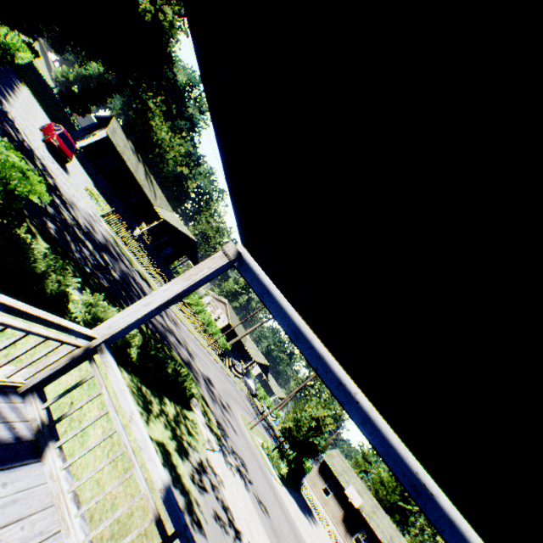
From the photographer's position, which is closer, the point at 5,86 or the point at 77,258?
the point at 77,258

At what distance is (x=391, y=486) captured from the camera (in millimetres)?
40062

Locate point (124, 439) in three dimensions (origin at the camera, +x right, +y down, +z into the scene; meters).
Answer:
(-1.76, 2.00, 3.25)

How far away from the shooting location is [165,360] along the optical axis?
37.4 ft

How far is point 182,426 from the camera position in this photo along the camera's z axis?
10648 millimetres

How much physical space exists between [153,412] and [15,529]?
23.4 ft

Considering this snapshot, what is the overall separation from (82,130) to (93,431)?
44.4 m

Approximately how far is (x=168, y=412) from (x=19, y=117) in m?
21.0

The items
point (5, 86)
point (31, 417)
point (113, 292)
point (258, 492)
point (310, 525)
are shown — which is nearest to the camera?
point (31, 417)

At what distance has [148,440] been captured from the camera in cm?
326

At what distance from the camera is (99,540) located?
438cm

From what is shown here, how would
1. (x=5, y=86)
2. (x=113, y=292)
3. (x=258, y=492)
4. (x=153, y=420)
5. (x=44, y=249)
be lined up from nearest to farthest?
(x=44, y=249), (x=153, y=420), (x=113, y=292), (x=258, y=492), (x=5, y=86)

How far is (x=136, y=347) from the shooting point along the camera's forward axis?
9.80 m

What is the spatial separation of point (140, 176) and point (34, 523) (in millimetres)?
39934

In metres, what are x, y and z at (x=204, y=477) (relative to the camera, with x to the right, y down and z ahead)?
(-2.36, 7.28, 9.60)

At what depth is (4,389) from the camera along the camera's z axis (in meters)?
3.29

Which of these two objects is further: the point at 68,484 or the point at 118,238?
the point at 118,238

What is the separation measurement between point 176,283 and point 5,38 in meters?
21.4

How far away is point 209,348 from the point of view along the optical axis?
35.3m

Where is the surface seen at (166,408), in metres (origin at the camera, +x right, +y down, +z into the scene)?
(-3.96, 5.18, 10.27)

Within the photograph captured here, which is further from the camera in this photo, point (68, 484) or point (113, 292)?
point (113, 292)

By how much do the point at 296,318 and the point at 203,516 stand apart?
7.86 meters

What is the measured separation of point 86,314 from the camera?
7852 millimetres
